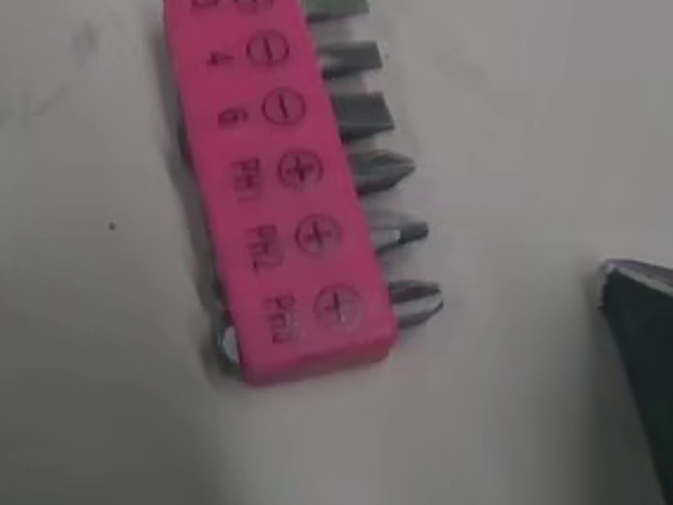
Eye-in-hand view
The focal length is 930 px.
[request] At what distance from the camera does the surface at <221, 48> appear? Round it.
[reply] The surface at <221, 48> sits about 11 centimeters away.
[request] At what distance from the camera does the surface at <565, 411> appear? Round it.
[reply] The surface at <565, 411> sits about 11 centimeters away.
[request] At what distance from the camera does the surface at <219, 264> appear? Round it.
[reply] The surface at <219, 264> sits about 10 centimeters away.
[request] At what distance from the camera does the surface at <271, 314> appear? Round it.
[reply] The surface at <271, 314> sits about 10 centimeters away.
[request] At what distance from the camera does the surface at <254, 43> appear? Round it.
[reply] The surface at <254, 43> sits about 11 centimeters away.
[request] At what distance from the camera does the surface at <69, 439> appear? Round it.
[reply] The surface at <69, 439> sits about 10 centimeters away.
